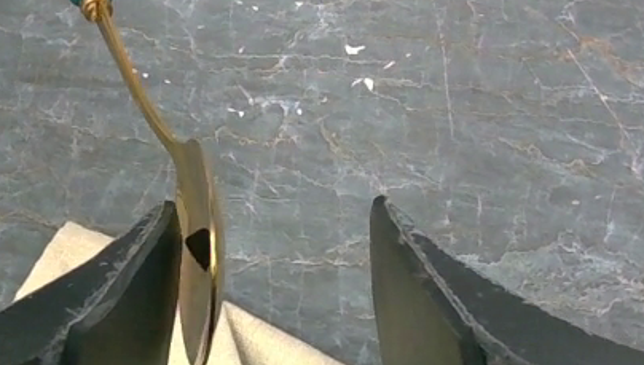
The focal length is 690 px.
Please report the distance between the lens and the surface at x=447, y=77.
1: 18.3 cm
2: 80.9 cm
3: 38.5 cm
Answer: 3: 38.5 cm
Please report the distance between the lens and the surface at x=488, y=171.
1: 15.0 cm
2: 35.8 cm
3: 23.2 cm
4: 55.1 cm
Answer: 2: 35.8 cm
Please report the distance between the lens and the surface at x=110, y=193.
1: 17.4 cm
2: 34.5 cm
3: 8.8 cm
4: 4.4 cm
Answer: 2: 34.5 cm
Please report the distance between the lens and the surface at x=604, y=354.
1: 37.4 cm
2: 8.0 cm
3: 80.6 cm
4: 17.3 cm
Answer: 2: 8.0 cm
Please report the distance between the lens and the surface at x=113, y=129.
1: 36.3 cm
2: 76.9 cm
Answer: 1: 36.3 cm
